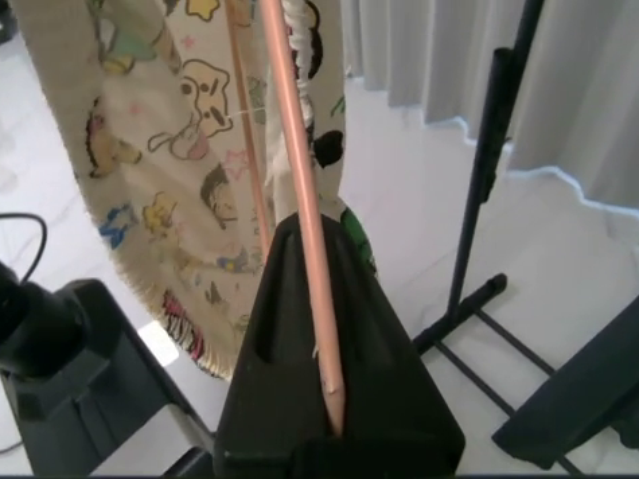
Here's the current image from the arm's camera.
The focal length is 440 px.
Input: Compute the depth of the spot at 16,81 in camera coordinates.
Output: around 2.26 m
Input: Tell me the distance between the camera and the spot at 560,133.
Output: around 1.35 m
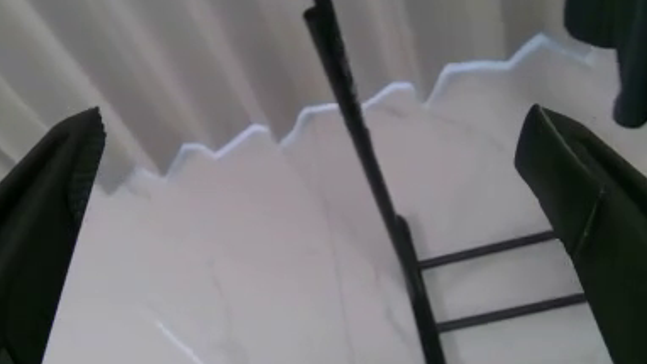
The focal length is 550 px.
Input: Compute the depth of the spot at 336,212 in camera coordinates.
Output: around 1.35 m
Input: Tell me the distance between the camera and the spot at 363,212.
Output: around 1.34 m
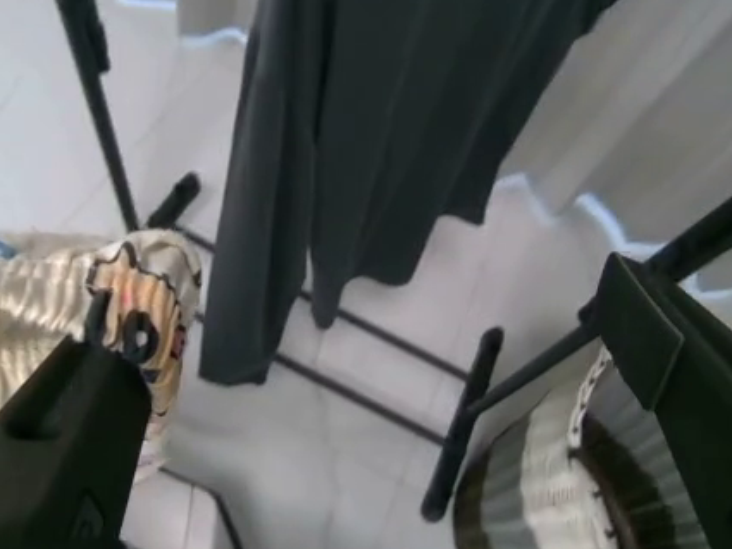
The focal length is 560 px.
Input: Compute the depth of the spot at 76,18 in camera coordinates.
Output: around 0.63 m
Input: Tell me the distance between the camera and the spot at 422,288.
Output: around 1.20 m
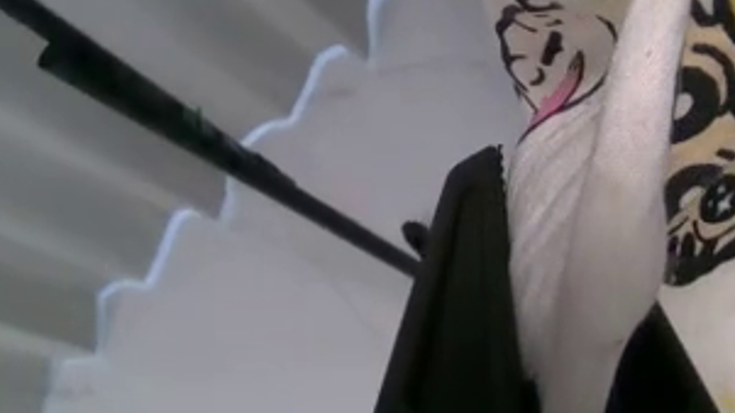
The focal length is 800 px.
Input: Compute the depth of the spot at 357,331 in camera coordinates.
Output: around 1.27 m
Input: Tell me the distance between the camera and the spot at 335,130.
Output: around 1.47 m
